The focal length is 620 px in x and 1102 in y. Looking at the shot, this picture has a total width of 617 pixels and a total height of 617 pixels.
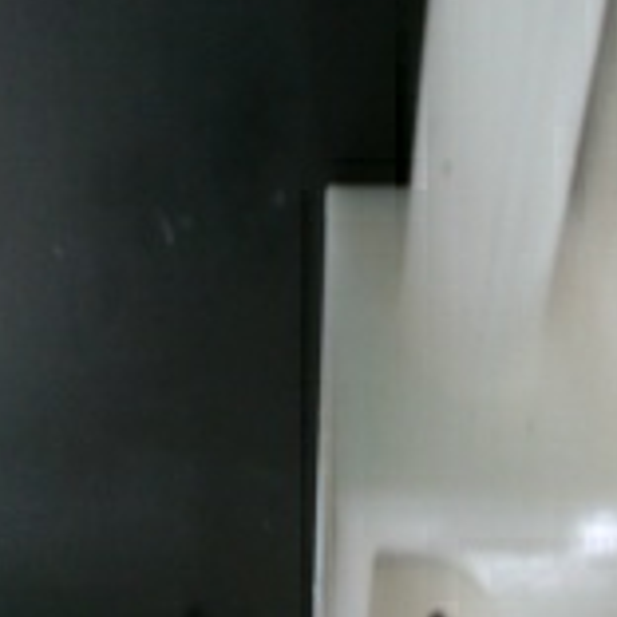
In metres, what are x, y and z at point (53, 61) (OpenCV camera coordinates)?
(-0.031, -0.017, 0.075)

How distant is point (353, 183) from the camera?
0.268 feet

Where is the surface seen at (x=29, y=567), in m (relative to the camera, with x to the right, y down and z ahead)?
(-0.050, 0.026, 0.110)

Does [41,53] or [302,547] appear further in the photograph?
[302,547]

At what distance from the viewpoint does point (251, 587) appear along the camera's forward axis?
0.112 meters

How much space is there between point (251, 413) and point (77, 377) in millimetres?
27

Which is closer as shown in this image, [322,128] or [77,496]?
[322,128]

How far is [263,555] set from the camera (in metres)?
0.109

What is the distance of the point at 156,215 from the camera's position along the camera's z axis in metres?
0.083

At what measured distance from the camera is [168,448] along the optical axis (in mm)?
99

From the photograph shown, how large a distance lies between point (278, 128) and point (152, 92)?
0.62 inches

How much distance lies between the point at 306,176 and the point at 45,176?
0.034m

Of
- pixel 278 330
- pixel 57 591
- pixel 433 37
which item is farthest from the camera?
pixel 57 591

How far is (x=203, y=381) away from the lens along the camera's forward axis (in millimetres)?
94

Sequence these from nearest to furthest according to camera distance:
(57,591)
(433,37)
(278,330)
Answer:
(433,37) < (278,330) < (57,591)

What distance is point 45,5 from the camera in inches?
2.85

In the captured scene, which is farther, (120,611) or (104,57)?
(120,611)

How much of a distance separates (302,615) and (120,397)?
0.043 metres

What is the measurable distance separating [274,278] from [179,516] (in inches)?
1.32

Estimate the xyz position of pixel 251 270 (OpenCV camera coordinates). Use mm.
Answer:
(-8, -3, 87)

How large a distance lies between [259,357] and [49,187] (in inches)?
1.26

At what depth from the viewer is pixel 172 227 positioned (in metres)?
0.084

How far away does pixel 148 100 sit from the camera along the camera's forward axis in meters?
0.077
